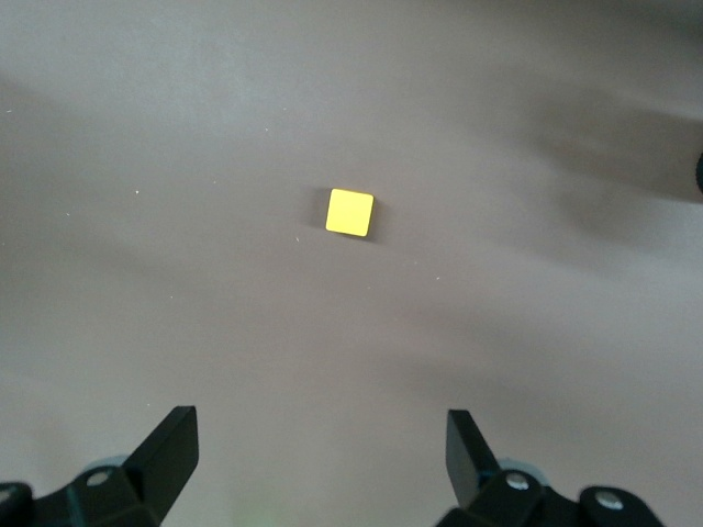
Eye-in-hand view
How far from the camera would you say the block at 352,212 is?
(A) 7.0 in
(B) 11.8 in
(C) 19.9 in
(C) 19.9 in
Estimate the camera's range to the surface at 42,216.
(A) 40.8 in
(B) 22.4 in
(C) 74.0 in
(B) 22.4 in
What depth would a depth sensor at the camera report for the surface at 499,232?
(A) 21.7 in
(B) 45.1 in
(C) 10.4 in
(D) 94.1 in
(A) 21.7 in
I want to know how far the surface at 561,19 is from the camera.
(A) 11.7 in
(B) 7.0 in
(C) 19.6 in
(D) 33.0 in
(C) 19.6 in
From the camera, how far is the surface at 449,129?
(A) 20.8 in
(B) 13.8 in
(A) 20.8 in
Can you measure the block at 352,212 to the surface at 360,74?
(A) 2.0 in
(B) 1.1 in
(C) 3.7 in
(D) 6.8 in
(D) 6.8 in
